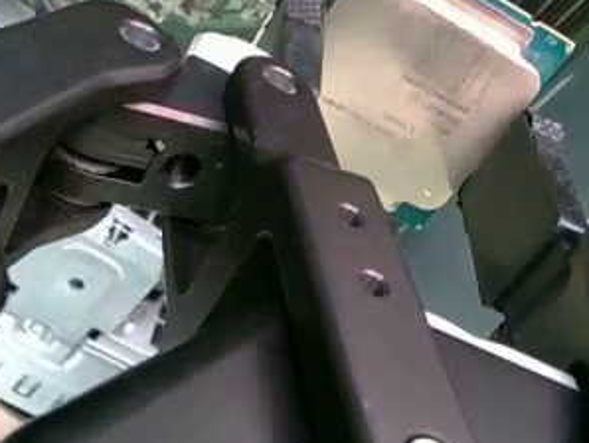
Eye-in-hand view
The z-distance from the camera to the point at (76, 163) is 0.100 meters.
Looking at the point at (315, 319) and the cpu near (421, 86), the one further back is the cpu near (421, 86).
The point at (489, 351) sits 0.091 meters from the camera.
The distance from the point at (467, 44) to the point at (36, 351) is 0.267 meters.
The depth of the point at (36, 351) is 0.348 meters.
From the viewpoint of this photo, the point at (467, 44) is 0.138 meters away.
